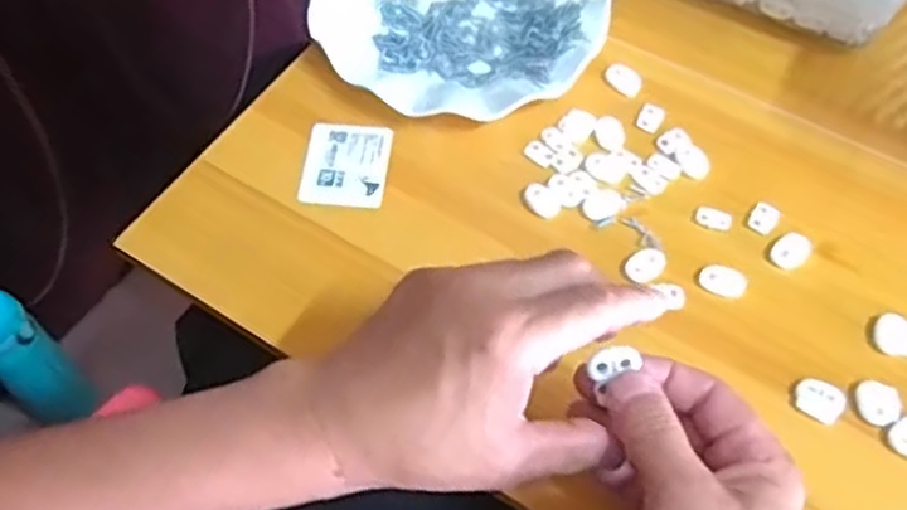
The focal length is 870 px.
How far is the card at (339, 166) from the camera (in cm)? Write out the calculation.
Opposite edges: (302, 166), (388, 166)
Real size ≈ 5.2 cm
Apparent size = 388 − 302 = 86 px
Distance = focal length × real size ÷ apparent size = 870 × 5.2 ÷ 86 = 52.6 cm
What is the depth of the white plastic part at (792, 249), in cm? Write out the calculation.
Opposite edges: (768, 251), (812, 251)
Real size ≈ 2.5 cm
Apparent size = 812 − 768 = 44 px
Distance = focal length × real size ÷ apparent size = 870 × 2.5 ÷ 44 = 49.4 cm
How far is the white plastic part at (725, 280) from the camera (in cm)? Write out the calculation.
Opposite edges: (696, 274), (746, 289)
Real size ≈ 2.8 cm
Apparent size = √((746 − 696)² + (289 − 274)²) = 52 px
Distance = focal length × real size ÷ apparent size = 870 × 2.8 ÷ 52 = 46.8 cm
